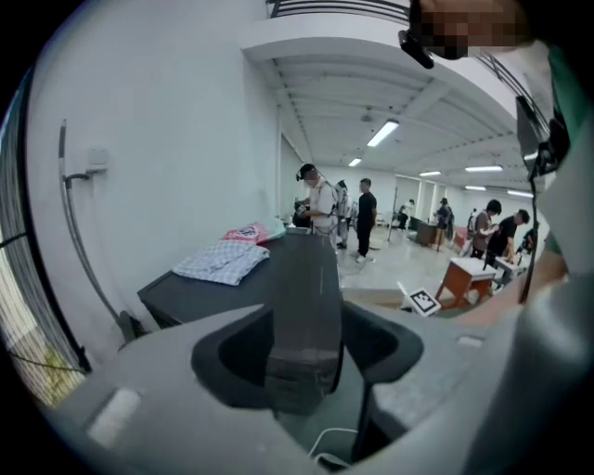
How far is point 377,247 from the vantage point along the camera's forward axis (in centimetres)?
323.6

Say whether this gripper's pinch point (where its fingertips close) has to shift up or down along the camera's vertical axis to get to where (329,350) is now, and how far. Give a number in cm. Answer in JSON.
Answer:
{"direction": "down", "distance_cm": 11.9}

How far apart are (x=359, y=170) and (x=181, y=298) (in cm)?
523.1

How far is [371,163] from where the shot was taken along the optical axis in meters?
4.112

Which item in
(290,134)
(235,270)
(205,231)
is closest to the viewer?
(235,270)

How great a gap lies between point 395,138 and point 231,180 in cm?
356.1

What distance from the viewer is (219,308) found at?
231 mm

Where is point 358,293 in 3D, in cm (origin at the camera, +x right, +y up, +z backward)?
(70.6, -74.8, -160.1)

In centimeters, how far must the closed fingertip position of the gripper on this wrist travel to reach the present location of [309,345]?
13.3

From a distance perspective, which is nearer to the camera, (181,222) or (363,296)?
(181,222)

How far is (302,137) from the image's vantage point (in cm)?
299.6

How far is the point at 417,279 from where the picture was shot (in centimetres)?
200.1

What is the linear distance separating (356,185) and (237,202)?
4495mm

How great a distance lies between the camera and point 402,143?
2624mm

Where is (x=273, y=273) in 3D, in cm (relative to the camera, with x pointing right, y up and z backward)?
(-7.8, -10.6, -36.6)

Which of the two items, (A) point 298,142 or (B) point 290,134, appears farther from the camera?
(A) point 298,142

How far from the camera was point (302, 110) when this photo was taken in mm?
1955

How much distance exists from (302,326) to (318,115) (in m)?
2.988

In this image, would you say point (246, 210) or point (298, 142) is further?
point (298, 142)

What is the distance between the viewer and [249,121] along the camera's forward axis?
1.002m

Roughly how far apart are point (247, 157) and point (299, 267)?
3.800ft

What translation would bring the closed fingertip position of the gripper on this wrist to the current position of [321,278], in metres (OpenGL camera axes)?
(0.042, -0.063, -0.240)

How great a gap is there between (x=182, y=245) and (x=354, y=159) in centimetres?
464.4

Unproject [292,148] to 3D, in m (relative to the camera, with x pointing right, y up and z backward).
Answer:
(-0.231, 2.097, -3.119)

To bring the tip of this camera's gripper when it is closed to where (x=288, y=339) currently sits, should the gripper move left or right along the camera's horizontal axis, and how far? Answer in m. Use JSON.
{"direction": "left", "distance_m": 0.030}

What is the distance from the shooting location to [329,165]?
176.20 inches

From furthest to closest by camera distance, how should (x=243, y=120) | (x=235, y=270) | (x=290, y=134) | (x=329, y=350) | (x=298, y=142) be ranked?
(x=298, y=142)
(x=290, y=134)
(x=243, y=120)
(x=235, y=270)
(x=329, y=350)
